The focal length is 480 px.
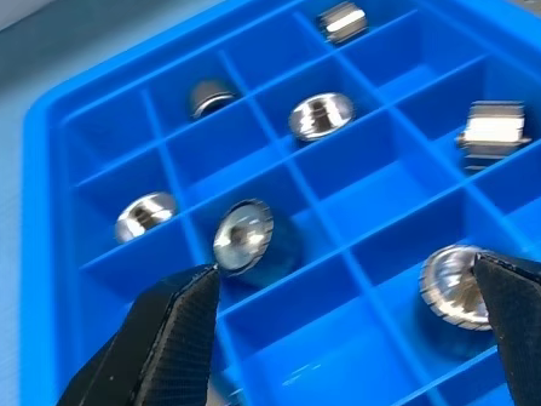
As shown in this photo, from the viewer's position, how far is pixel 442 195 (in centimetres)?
17.6

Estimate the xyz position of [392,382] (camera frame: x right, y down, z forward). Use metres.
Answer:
(0.046, 0.067, 0.175)

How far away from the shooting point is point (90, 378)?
67mm

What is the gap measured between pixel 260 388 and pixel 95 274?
0.299 feet

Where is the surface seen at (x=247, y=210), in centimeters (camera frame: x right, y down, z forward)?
(-1.0, 0.3, 21.0)

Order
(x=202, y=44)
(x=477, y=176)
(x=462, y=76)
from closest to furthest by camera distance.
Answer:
(x=477, y=176)
(x=462, y=76)
(x=202, y=44)

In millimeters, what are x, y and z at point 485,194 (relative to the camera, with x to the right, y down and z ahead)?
(85, -3, 183)

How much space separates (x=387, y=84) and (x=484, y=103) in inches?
3.22

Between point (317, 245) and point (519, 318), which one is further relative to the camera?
point (317, 245)

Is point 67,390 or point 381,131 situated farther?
point 381,131

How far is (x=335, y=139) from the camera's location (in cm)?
21.8

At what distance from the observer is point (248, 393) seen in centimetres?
15.9

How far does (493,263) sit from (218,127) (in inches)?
7.32

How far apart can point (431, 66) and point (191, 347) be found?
23.0 cm

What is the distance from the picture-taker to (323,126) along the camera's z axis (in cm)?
23.7

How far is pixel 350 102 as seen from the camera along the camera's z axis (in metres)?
0.239

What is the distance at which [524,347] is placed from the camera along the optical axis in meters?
0.082

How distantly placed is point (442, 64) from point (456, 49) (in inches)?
0.78

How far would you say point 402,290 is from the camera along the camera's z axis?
197 millimetres

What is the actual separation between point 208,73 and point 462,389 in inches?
8.58

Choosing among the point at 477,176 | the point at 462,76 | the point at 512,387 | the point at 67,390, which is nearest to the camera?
the point at 67,390

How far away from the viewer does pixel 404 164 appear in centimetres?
22.7

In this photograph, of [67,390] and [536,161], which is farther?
[536,161]
